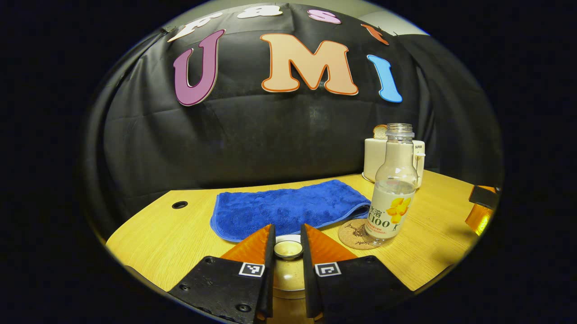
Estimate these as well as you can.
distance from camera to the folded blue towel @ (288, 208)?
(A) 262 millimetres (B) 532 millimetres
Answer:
(A)
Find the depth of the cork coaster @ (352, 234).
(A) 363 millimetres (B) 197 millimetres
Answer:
(B)
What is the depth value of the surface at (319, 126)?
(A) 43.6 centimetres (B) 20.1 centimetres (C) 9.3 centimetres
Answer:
(A)
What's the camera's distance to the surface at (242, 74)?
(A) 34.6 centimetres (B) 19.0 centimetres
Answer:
(A)
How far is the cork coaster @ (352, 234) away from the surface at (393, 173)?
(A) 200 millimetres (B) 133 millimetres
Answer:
(B)
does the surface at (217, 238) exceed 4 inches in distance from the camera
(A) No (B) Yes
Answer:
(B)
